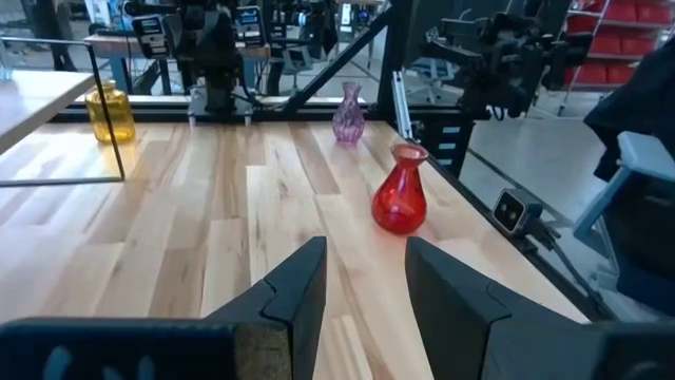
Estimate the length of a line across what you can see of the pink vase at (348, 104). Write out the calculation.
True span ~ 11.3 cm
Edge pixels: (348, 82), (348, 145)
Span in the image = 145 - 82 = 63 px
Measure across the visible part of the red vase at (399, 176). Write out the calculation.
True span ~ 10.9 cm
Edge pixels: (398, 234), (400, 144)
Span in the image = sqrt((400 - 398)**2 + (234 - 144)**2) = 90 px
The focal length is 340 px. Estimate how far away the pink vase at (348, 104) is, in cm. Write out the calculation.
Depth = focal length * true span / span in the image = 340 * 11.3 / 63 = 61.0 cm
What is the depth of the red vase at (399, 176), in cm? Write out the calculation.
Depth = focal length * true span / span in the image = 340 * 10.9 / 90 = 41.2 cm
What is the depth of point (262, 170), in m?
0.540
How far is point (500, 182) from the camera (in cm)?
259.1
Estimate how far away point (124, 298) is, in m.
0.307
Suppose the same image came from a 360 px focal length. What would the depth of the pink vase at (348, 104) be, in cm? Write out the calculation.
Depth = focal length * true span / span in the image = 360 * 11.3 / 63 = 64.6 cm
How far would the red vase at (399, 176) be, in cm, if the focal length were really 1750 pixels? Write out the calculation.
Depth = focal length * true span / span in the image = 1750 * 10.9 / 90 = 211.9 cm
